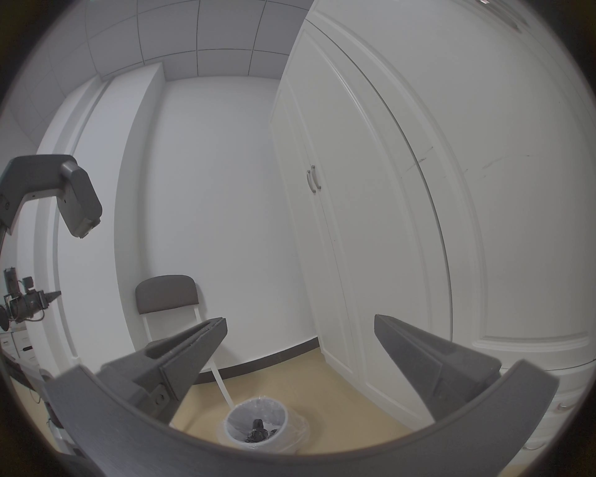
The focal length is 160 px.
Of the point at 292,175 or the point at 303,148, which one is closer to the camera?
the point at 303,148

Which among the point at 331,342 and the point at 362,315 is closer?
the point at 362,315

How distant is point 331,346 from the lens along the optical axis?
785mm

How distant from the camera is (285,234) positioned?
47.84 inches

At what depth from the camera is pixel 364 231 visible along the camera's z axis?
17.73 inches

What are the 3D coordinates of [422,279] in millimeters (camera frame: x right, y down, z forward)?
(279, 89, 298)

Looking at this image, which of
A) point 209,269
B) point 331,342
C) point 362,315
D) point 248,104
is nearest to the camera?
point 362,315

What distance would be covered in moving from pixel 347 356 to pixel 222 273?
2.913 feet

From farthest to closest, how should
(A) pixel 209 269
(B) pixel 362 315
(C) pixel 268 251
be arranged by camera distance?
(C) pixel 268 251 > (A) pixel 209 269 > (B) pixel 362 315

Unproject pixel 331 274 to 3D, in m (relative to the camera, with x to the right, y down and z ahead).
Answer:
(0.144, 0.146, 0.669)

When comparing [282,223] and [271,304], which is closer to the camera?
[271,304]

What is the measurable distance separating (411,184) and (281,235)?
3.249ft

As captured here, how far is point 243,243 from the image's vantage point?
109.5cm

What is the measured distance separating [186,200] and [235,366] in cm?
123.3

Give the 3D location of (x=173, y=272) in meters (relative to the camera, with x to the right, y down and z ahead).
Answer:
(-0.823, 0.217, 0.889)

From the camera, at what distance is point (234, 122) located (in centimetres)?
122.7

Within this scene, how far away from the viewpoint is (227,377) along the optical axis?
0.867m

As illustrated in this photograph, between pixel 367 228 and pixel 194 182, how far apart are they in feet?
3.952

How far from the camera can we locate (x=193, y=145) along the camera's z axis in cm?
106.4

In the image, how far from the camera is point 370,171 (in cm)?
38.1

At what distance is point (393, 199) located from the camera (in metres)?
0.338

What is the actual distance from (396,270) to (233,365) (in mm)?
1197

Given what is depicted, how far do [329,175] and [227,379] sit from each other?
140.1 centimetres
